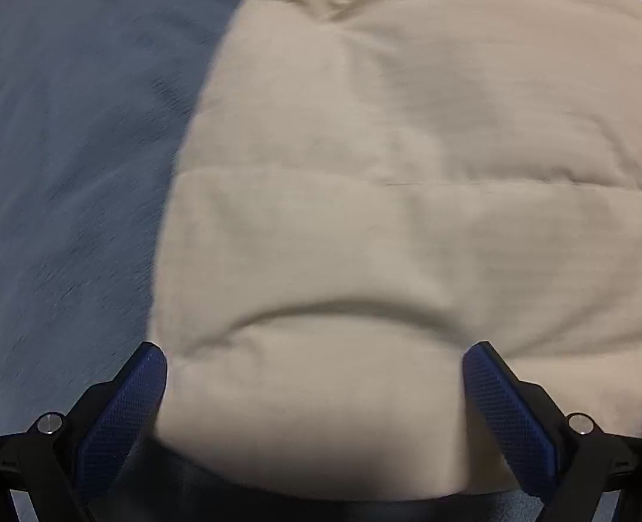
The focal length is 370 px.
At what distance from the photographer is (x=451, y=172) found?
131 mm

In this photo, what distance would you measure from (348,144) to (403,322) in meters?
0.072

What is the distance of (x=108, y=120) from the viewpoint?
0.746 ft

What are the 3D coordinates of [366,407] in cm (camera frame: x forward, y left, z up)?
(11.1, -1.4, -4.7)

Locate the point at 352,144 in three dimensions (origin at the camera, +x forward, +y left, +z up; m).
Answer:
(0.142, -0.012, 0.046)

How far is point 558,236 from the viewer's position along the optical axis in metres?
0.116

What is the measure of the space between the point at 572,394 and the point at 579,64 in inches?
5.85

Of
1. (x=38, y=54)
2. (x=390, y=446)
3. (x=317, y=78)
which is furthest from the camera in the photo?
(x=38, y=54)

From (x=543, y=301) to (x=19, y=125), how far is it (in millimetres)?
399

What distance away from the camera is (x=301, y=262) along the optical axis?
125 millimetres

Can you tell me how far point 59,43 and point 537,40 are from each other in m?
0.461

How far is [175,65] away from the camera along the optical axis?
0.803 ft

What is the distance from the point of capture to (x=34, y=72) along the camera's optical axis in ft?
0.884

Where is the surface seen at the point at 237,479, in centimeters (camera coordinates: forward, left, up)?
(11.1, 2.9, -7.7)

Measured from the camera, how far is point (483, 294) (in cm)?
11.9

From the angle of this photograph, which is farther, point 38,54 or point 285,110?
point 38,54

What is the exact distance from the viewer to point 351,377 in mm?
114

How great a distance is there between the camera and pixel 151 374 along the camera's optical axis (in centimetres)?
10.4

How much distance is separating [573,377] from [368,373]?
7.6 cm

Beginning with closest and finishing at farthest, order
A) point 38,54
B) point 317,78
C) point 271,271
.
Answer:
point 271,271 → point 317,78 → point 38,54

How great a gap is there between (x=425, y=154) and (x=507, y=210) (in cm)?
3.8

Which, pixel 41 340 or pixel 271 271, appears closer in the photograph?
pixel 271 271

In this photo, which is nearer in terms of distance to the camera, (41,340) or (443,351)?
(443,351)
